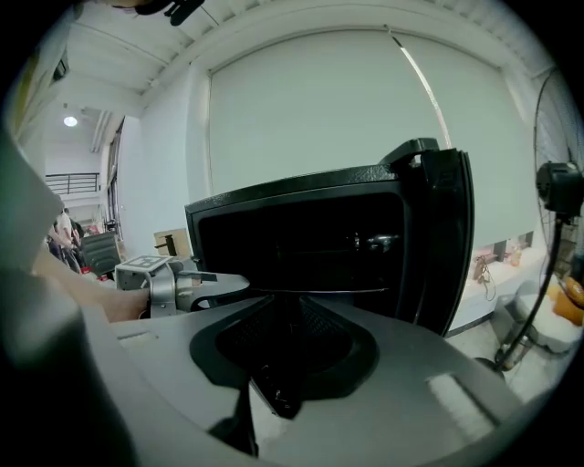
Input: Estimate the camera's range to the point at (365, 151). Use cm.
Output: Close to 63.3cm.
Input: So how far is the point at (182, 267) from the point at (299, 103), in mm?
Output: Close to 998mm.
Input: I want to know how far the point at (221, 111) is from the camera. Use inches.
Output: It's about 32.4in away.
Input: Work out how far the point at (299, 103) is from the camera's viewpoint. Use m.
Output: Maybe 0.666m.
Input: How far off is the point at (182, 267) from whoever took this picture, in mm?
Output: It's 175mm away.
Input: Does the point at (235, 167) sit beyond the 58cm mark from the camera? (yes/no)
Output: yes
